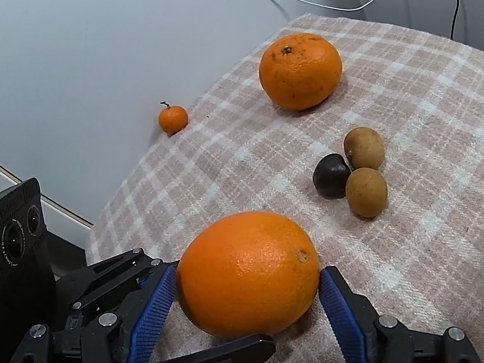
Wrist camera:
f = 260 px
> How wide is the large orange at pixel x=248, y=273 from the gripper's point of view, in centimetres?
6.2 centimetres
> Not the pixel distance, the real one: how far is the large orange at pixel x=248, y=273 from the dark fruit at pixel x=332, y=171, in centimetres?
8.5 centimetres
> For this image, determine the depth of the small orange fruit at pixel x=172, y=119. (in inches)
11.3 inches
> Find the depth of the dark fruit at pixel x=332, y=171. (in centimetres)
14.5 centimetres
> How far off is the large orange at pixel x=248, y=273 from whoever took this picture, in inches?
3.7 inches
